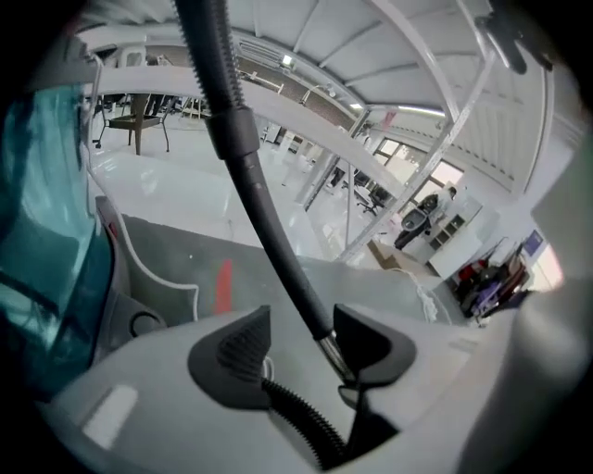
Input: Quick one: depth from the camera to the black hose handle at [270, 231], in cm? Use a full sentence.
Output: The distance between the lens and the black hose handle at [270, 231] is 8.4 centimetres.
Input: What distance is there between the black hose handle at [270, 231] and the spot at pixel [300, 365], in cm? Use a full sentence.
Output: A straight line from the black hose handle at [270, 231] to the spot at pixel [300, 365] would be 30.9 centimetres long.
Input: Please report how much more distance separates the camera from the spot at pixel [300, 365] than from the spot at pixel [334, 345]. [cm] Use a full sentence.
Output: Measured from the camera, the spot at pixel [300, 365] sits behind the spot at pixel [334, 345] by 14.2 centimetres.
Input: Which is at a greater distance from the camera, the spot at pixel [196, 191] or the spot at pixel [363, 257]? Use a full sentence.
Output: From the camera's viewpoint, the farther of the spot at pixel [196, 191] and the spot at pixel [363, 257] is the spot at pixel [363, 257].
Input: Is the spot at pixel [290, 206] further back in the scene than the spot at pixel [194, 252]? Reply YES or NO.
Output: YES.
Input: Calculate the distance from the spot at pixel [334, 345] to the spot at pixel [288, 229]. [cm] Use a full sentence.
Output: A string stretched from the spot at pixel [334, 345] to the spot at pixel [288, 229] would measure 67.6 centimetres.
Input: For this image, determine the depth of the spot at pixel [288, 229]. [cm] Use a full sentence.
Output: The estimated depth of the spot at pixel [288, 229] from the camera is 74.8 centimetres.
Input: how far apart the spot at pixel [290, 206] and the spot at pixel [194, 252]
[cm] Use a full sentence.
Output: A straight line from the spot at pixel [290, 206] to the spot at pixel [194, 252] would be 73.1 centimetres long.
